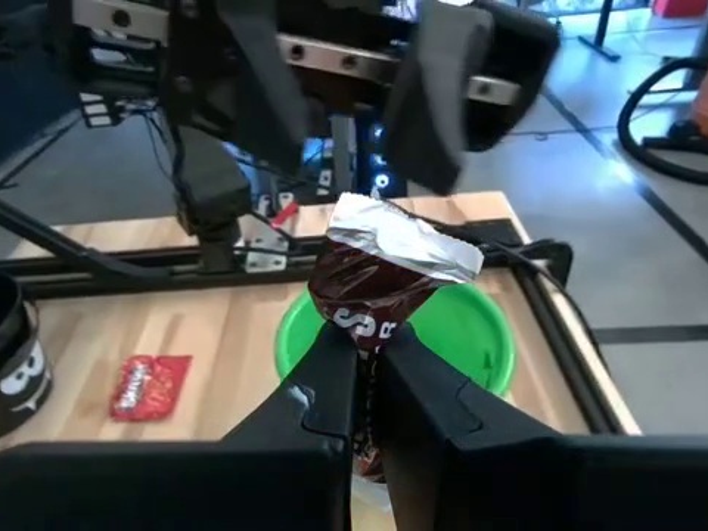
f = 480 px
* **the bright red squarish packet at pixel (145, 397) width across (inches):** 2.7
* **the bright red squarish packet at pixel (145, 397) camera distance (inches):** 19.1
